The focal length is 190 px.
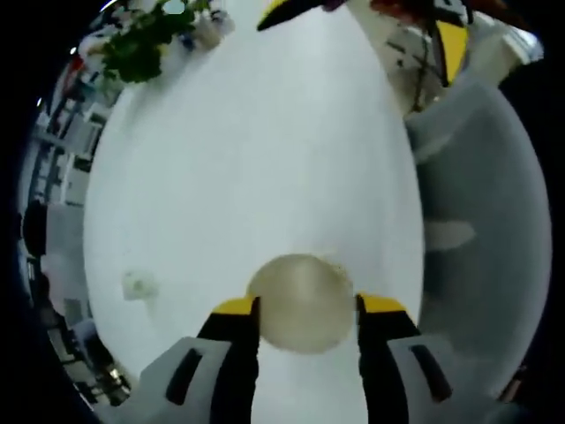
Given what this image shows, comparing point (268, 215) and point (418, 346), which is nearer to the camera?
point (418, 346)

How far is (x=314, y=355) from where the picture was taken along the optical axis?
0.21 m

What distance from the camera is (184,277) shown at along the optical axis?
260 millimetres

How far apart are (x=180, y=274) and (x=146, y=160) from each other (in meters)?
0.28

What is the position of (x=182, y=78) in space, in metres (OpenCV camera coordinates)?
(-0.338, -0.395, 0.341)

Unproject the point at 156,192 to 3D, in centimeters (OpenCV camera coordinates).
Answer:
(-29.1, -5.0, 29.4)

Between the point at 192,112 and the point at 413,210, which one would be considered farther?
the point at 192,112

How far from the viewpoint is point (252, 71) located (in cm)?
29.1

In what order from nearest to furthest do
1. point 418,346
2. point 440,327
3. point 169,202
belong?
point 418,346, point 440,327, point 169,202

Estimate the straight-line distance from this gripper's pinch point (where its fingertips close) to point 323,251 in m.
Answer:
0.11

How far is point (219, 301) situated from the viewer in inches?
9.68

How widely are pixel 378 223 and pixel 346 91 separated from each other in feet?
0.71

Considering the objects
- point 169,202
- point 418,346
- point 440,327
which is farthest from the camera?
point 169,202

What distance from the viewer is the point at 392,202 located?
224 mm

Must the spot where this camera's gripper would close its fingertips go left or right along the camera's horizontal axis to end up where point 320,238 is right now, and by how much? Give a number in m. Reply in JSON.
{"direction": "right", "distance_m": 0.026}

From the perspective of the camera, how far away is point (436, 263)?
231 mm

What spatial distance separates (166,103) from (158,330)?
55.5cm

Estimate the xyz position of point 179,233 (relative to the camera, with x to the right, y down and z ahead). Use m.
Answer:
(-0.207, 0.028, 0.271)

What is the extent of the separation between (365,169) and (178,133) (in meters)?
0.36

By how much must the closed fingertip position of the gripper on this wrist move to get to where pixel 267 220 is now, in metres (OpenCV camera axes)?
(-0.042, -0.046, 0.123)

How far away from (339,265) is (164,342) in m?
0.41

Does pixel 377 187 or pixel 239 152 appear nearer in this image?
pixel 377 187

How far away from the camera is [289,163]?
252 mm

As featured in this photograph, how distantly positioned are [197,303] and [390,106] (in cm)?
44.7

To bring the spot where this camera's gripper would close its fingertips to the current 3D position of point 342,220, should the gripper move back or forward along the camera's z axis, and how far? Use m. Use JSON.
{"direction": "forward", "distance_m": 0.108}

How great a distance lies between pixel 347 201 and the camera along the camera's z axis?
0.23 metres

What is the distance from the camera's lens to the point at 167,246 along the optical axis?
0.27 metres
